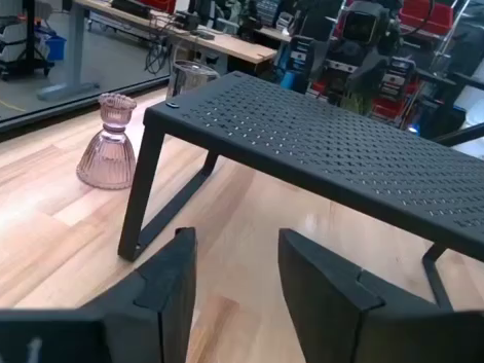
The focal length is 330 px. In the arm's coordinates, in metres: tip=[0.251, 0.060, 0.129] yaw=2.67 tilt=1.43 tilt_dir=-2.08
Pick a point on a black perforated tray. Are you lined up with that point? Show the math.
Black perforated tray: pixel (429, 189)
Where the gripper would land if lowered straight down: below the image
Error right in the image ≈ 0.145 m
Error up in the image ≈ 0.112 m
Image right, in the arm's axes = (cos(yaw), sin(yaw)) = (cos(2.67), sin(2.67)) = (-0.891, 0.454)
Image up, in the arm's axes = (-sin(yaw), cos(yaw)) = (-0.454, -0.891)
Move = error right * image right + error up * image up = 0.145 * (-0.891, 0.454) + 0.112 * (-0.454, -0.891) = (-0.180, -0.034) m
New position = tip + move = (0.251, 0.060) + (-0.180, -0.034) = (0.071, 0.026) m
Distance to move = sqrt((-0.180)^2 + (-0.034)^2) = 0.183 m
Lined up (within 0.02 m)? 0.183 >= 0.02, so no
